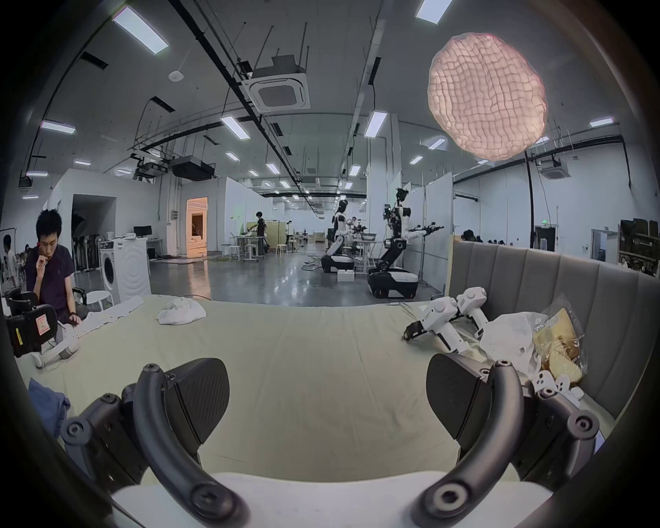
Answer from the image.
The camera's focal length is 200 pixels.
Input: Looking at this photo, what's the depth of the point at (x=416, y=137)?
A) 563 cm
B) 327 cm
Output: A
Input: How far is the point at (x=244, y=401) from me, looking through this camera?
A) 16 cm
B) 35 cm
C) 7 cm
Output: B
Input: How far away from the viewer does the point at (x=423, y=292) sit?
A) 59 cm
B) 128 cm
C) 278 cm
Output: C
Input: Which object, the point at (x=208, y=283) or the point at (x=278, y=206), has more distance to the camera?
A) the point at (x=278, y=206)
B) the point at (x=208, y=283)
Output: A
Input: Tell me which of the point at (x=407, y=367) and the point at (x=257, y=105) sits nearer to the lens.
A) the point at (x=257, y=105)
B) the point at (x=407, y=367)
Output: B
